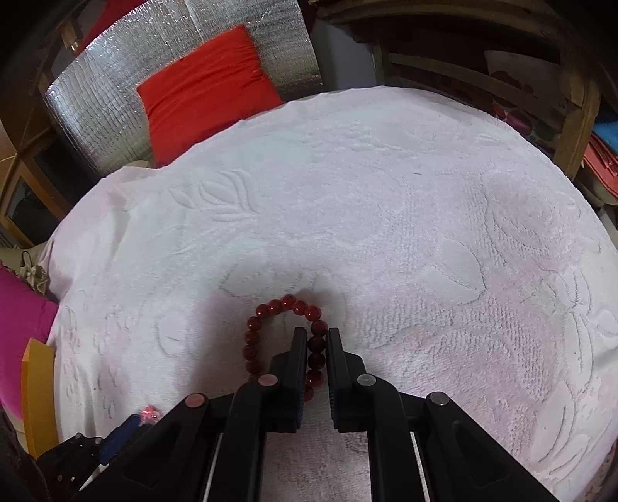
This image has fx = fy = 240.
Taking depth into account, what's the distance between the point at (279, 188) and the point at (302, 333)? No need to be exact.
0.16 metres
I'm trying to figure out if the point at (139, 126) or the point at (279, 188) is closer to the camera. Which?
the point at (279, 188)
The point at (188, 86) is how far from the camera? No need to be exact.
0.46 metres
